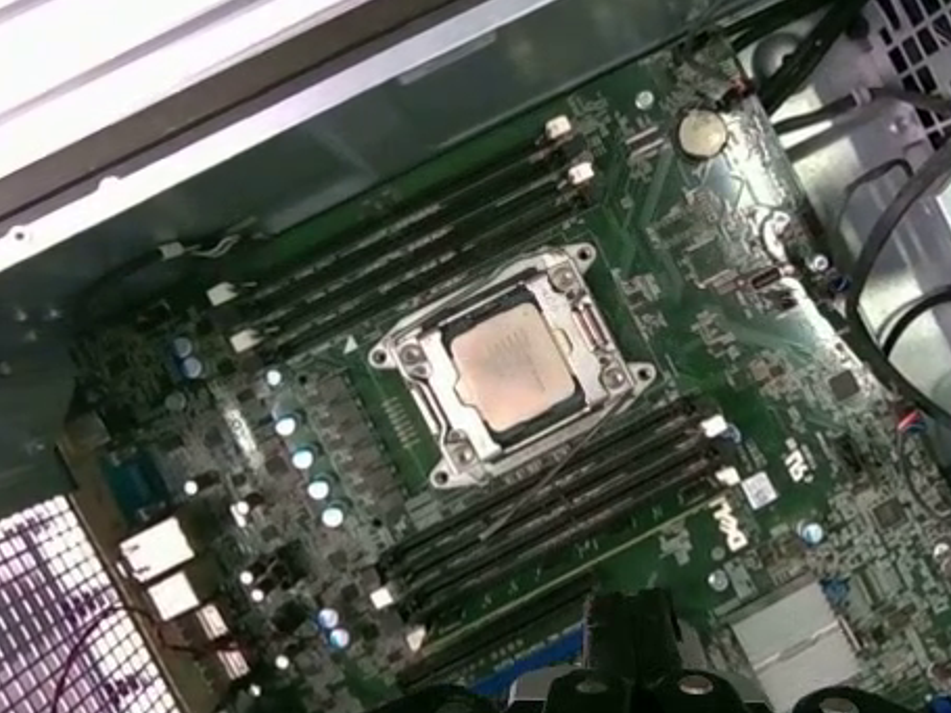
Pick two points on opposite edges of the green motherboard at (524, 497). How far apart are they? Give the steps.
Actual size ≈ 28.3 cm
Edges: (232, 630), (849, 351)
Size in the image = √((849 − 232)² + (630 − 351)²) = 677 px
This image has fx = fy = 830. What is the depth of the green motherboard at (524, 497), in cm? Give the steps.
Depth = focal length × actual size / size in the image = 830 × 28.3 / 677 = 34.7 cm
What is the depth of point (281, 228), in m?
0.34
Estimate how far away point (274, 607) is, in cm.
34.1
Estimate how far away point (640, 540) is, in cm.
35.1
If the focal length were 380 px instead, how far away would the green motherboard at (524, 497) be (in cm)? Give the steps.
Depth = focal length × actual size / size in the image = 380 × 28.3 / 677 = 15.9 cm
